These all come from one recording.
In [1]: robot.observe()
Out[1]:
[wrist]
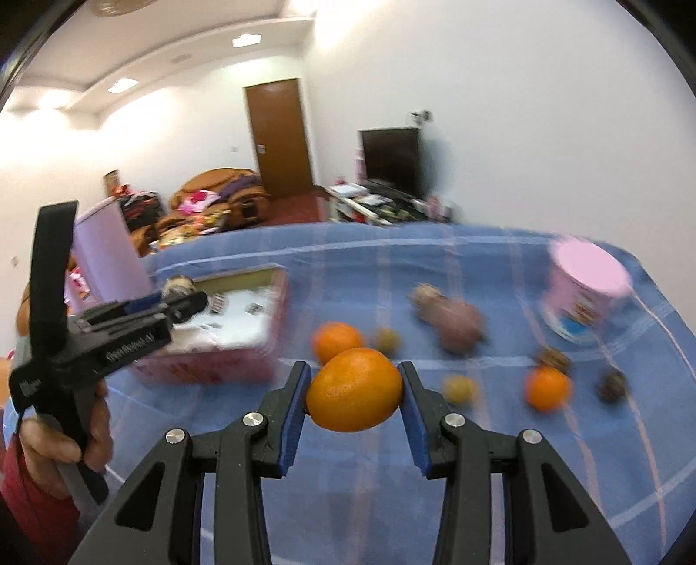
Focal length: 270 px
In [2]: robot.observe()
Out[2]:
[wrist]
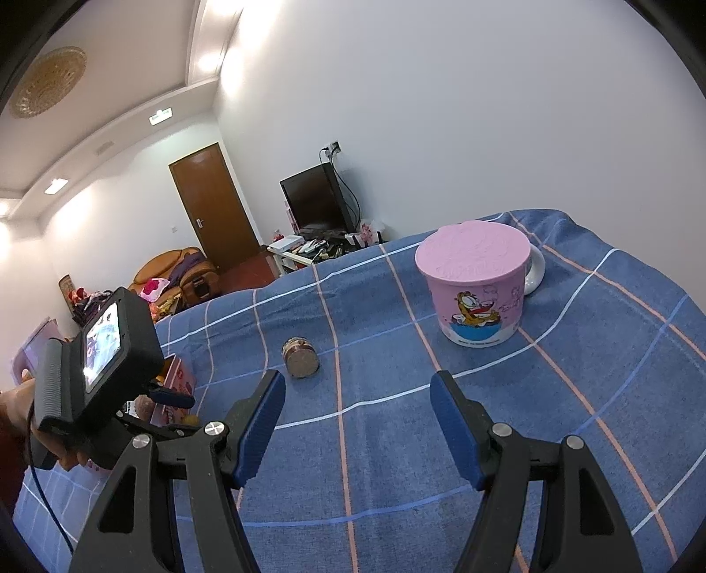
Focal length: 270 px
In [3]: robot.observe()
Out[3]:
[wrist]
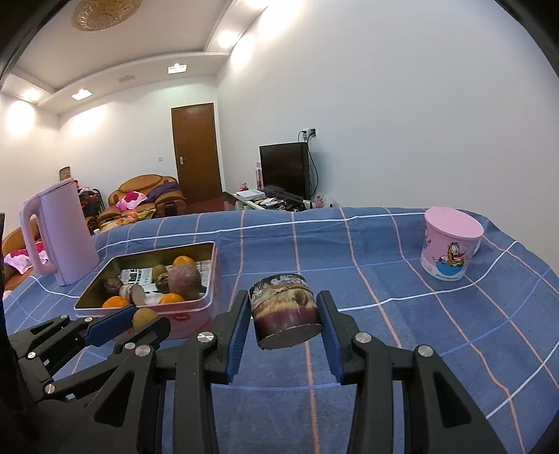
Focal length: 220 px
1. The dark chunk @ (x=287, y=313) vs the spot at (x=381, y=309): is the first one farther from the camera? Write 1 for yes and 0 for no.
0
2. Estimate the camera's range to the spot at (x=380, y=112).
~0.97 metres
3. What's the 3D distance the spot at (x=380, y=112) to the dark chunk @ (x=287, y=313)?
~1.28 metres
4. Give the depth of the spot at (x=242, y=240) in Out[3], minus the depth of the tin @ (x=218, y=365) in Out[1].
0.13 metres
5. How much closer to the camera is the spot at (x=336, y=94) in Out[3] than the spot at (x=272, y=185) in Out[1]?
2.72 metres
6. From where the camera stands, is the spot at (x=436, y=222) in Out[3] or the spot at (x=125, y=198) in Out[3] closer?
the spot at (x=436, y=222) in Out[3]
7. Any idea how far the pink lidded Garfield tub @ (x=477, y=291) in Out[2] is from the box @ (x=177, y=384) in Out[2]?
~0.34 metres
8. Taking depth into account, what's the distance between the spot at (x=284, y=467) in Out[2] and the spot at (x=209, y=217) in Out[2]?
~4.41 metres
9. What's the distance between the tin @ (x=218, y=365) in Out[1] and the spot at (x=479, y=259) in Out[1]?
~0.32 metres
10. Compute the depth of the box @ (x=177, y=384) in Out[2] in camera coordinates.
~0.27 metres
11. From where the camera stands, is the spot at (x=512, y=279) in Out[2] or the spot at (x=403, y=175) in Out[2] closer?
the spot at (x=512, y=279) in Out[2]
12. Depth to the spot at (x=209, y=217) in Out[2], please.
~3.67 metres
